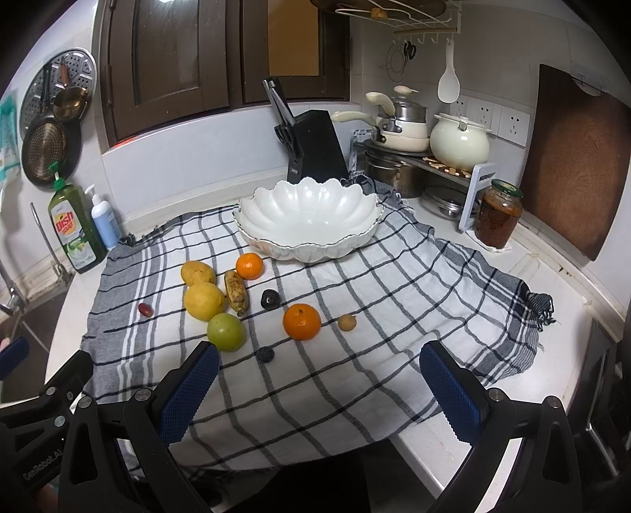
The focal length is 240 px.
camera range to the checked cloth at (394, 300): 356 millimeters.
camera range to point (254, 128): 566 millimeters.
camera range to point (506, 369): 236 millimeters.
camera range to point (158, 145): 461 millimeters.
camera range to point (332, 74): 609 millimeters.
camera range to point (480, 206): 466 millimeters.
